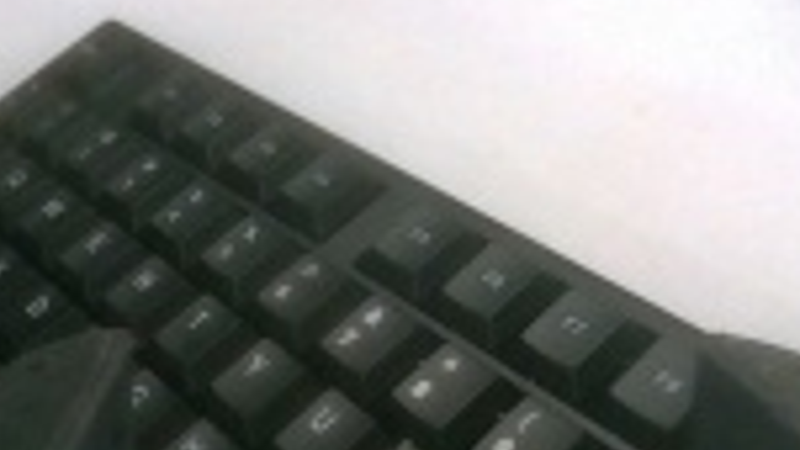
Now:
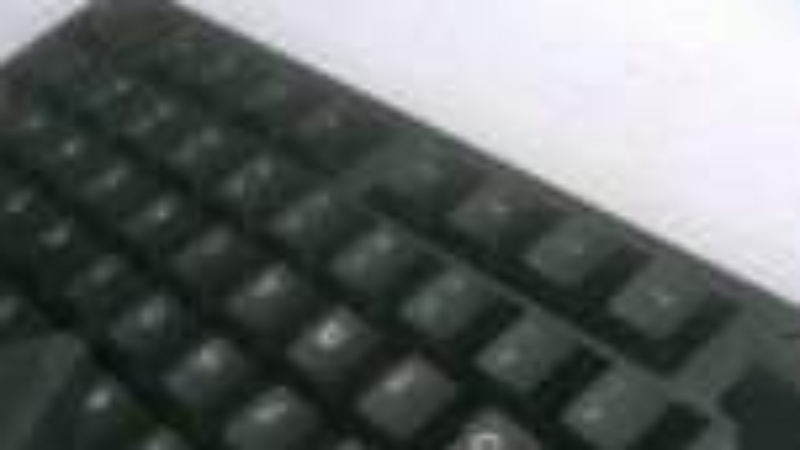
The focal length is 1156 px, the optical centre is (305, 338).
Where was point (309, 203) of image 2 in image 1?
[299, 271]
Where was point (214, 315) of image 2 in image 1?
[199, 395]
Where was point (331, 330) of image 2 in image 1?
[321, 415]
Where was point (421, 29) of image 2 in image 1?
[417, 66]
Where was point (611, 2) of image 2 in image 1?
[615, 36]
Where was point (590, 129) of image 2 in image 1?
[594, 178]
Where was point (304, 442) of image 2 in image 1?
out of view
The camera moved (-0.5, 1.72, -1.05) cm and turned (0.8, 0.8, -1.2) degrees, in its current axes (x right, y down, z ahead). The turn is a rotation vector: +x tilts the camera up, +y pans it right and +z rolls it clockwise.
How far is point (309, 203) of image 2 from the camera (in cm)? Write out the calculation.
In image 1: (299, 271)
Lens distortion: small
With the camera's turn undone = (299, 271) rotated by (-0.8, -0.8, 1.2) degrees = (284, 287)
Shift in y = 287 - 203 = 84 px
Pixels from centre = 287 - 338 = -51 px
Depth = (focal length · move down - pixels from centre · move ahead) / shift = (1156 · 1.72 - (-51) · (-1.05)) / 84 = (1988.32 - 53.55) / 84 = 1934.77 / 84 = 23.0 cm
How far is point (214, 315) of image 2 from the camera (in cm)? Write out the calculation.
In image 1: (199, 395)
Lens distortion: small
With the camera's turn undone = (199, 395) rotated by (-0.8, -0.8, 1.2) degrees = (181, 409)
Shift in y = 409 - 315 = 94 px
Pixels from centre = 409 - 338 = 71 px
Depth = (focal length · move down - pixels from centre · move ahead) / shift = (1156 · 1.72 - 71 · (-1.05)) / 94 = (1988.32 - (-74.55)) / 94 = 2062.87 / 94 = 21.9 cm
